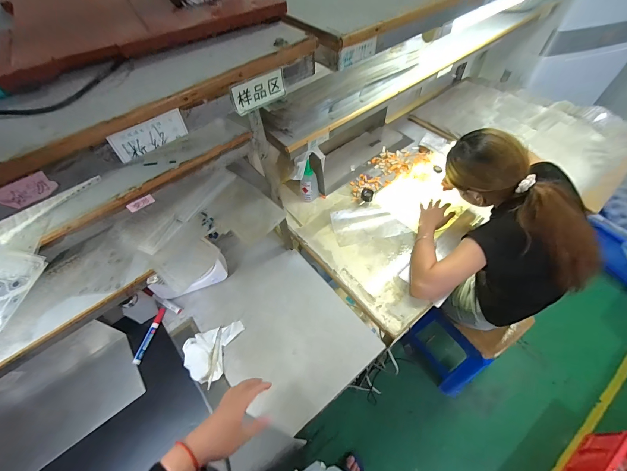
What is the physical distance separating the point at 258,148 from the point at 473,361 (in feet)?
3.708

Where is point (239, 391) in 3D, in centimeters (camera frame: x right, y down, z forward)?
(-13.5, 28.4, 50.6)

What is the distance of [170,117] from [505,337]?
1.254 meters

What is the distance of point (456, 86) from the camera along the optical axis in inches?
52.55

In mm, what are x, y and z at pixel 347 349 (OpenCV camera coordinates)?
(84, 277, 674)

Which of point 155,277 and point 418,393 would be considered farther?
point 418,393

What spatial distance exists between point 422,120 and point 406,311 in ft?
2.882

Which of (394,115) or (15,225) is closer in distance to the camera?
(15,225)

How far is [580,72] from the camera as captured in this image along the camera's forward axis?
1.216 metres

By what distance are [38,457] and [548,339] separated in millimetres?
2000

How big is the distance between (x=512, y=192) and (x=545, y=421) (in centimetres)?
117.6

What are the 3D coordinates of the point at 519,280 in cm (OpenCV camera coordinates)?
(56.3, 12.3, 76.2)

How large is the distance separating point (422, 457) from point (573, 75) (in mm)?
1775

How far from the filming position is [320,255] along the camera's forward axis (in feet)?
2.729

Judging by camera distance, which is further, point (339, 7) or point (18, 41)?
point (339, 7)

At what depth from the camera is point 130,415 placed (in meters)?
0.629

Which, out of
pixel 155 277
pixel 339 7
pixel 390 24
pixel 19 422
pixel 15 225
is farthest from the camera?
pixel 19 422

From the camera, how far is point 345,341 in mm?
685

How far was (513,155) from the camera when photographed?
676mm

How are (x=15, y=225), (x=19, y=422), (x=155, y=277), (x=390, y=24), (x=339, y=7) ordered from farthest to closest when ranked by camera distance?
1. (x=19, y=422)
2. (x=155, y=277)
3. (x=339, y=7)
4. (x=15, y=225)
5. (x=390, y=24)

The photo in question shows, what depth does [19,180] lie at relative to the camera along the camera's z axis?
198 mm

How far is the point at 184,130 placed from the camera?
0.253 m

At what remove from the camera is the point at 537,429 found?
1169 mm
